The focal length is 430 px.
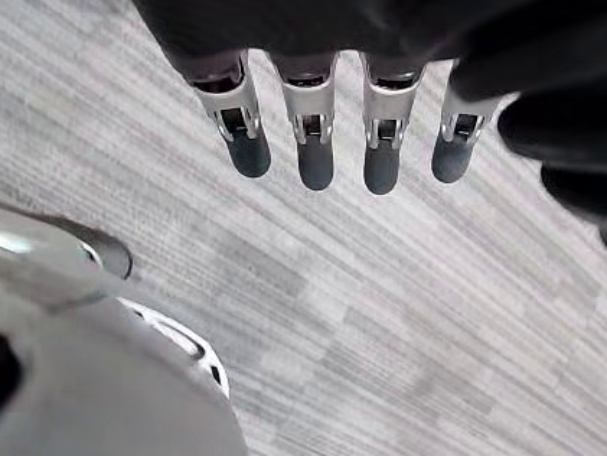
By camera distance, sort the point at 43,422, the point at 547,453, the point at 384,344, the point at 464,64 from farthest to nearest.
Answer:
the point at 547,453 → the point at 384,344 → the point at 43,422 → the point at 464,64

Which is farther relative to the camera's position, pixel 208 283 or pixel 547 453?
pixel 547 453

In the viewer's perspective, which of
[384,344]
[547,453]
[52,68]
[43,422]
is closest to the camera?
[43,422]

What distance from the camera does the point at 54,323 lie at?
0.598 ft

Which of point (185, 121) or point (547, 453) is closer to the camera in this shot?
point (185, 121)

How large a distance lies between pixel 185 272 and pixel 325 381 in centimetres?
24.7

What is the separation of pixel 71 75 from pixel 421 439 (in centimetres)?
68.2

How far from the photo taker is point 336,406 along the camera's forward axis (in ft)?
2.052

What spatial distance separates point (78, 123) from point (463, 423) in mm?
696

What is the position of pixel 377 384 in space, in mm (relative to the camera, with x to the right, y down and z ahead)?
(113, 241, 645)

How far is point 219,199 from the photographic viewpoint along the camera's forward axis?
0.597m

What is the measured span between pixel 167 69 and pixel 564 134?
58.3cm

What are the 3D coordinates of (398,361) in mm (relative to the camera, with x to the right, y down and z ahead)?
(149, 209, 658)

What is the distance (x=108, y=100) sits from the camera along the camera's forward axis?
568mm

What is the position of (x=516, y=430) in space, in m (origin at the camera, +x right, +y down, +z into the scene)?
(0.388, 0.368, 0.720)

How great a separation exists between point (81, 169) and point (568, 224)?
777 mm

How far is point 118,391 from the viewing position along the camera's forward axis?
167 mm

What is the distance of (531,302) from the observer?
0.741m

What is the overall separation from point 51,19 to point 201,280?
324mm

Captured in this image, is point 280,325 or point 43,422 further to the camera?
point 280,325

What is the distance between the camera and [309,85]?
5.34 inches

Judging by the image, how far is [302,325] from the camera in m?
0.618

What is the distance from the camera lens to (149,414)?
0.167m
